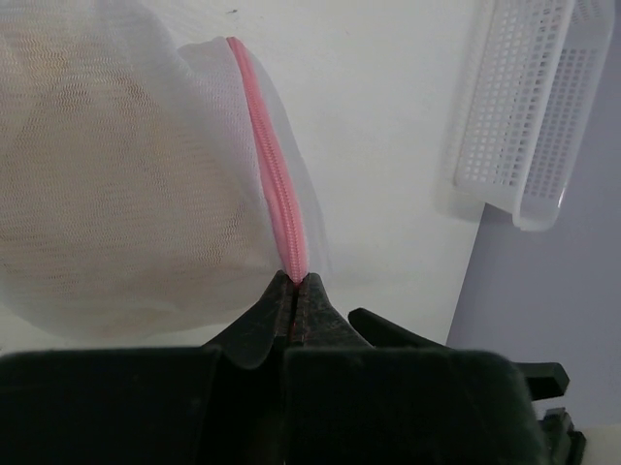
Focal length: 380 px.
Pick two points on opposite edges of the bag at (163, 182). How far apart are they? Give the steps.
True size ≈ 19.2 cm
Edges: (163, 25), (163, 330)
Size in the image = 330 - 25 = 305 px
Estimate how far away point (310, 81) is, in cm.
31.3
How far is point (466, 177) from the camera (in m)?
0.538
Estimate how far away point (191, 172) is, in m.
0.214
